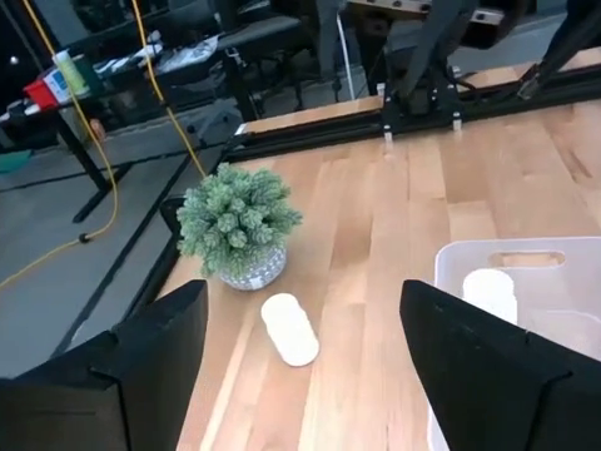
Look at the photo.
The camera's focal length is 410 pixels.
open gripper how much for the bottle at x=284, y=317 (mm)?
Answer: Roughly 40 mm.
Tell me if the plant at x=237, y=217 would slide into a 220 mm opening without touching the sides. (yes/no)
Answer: Yes.
